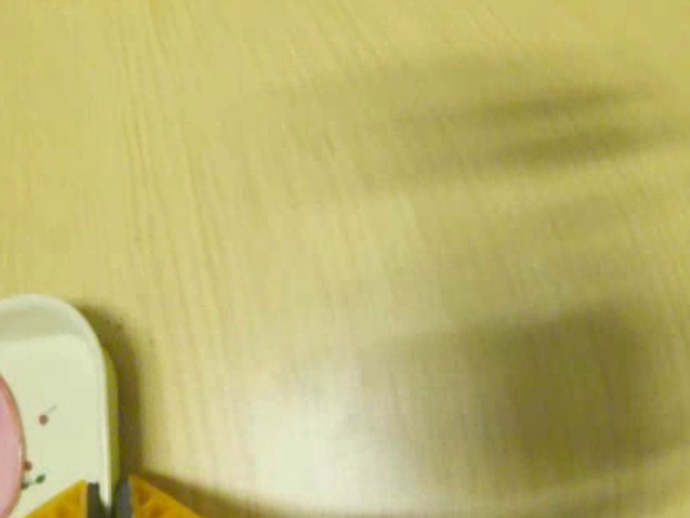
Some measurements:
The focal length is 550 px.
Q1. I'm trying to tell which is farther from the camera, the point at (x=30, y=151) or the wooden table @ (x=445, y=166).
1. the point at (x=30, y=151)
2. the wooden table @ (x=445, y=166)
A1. 1.

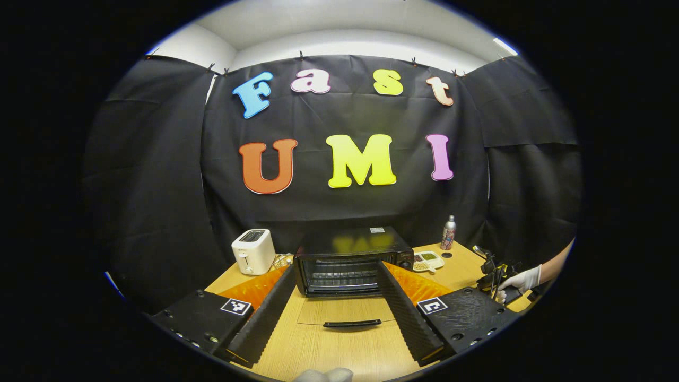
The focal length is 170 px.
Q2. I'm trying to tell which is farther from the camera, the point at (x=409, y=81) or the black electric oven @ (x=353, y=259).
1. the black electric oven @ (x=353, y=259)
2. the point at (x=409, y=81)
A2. 2.

